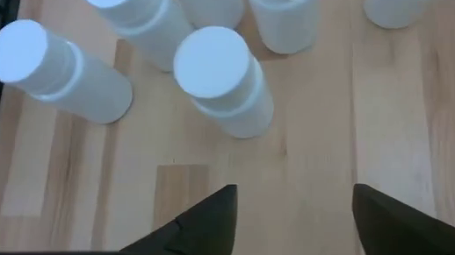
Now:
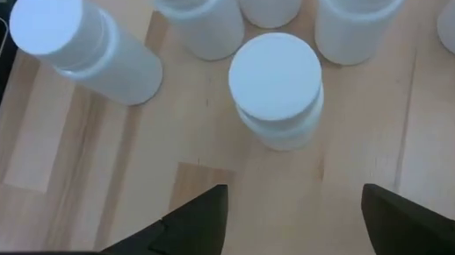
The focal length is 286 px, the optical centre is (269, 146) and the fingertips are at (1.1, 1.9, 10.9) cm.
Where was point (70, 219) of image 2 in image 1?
[65, 238]
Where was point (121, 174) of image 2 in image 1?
[107, 188]
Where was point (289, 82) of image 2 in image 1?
[224, 62]
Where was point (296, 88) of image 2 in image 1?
[230, 67]
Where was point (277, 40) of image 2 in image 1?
[210, 31]
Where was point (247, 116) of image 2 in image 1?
[198, 102]
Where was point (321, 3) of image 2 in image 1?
[253, 2]
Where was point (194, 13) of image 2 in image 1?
[145, 27]
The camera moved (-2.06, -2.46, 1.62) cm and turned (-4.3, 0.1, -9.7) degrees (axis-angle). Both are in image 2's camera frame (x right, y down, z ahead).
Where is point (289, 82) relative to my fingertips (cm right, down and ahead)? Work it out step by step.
Same point in image 1: (224, 62)
Lens distortion: small
Corrected for the turn = (224, 62) rotated by (4.3, -0.1, 9.7) degrees = (239, 32)
Parallax in x = 239 - 289 = -50 px
Pixels from centre = 239 - 269 = -30 px
Depth = (focal length * move right - pixels from centre * move ahead) / parallax = (286 * (-2.06) - (-30) * 1.62) / (-50) = (-589.16 - (-48.6)) / (-50) = -540.56 / (-50) = 10.8 cm
Right of the camera = (x - centre x) * depth / focal length = (289 - 269) * 10.8 / 286 = 0.8 cm
Down from the camera = (y - centre y) * depth / focal length = (82 - 146) * 10.8 / 286 = -2.4 cm
Offset = (right, down, depth) - fingertips = (0.8, -2.4, 10.8) - (1.1, 1.9, 10.9) = (-0.3, -4.3, -0.1) cm
Would closing now pinch that exact spot? no
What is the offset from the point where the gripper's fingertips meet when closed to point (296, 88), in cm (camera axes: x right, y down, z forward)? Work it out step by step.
Same point in image 1: (230, 67)
Lens distortion: small
Corrected for the turn = (230, 67) rotated by (4.3, -0.1, 9.7) degrees = (245, 38)
Parallax in x = 245 - 296 = -51 px
Pixels from centre = 245 - 269 = -24 px
Depth = (focal length * move right - pixels from centre * move ahead) / parallax = (286 * (-2.06) - (-24) * 1.62) / (-51) = (-589.16 - (-38.88)) / (-51) = -550.28 / (-51) = 10.8 cm
Right of the camera = (x - centre x) * depth / focal length = (296 - 269) * 10.8 / 286 = 1.0 cm
Down from the camera = (y - centre y) * depth / focal length = (88 - 146) * 10.8 / 286 = -2.2 cm
Offset = (right, down, depth) - fingertips = (1.0, -2.2, 10.8) - (1.1, 1.9, 10.9) = (-0.1, -4.1, -0.1) cm
Would closing now pinch that exact spot? no
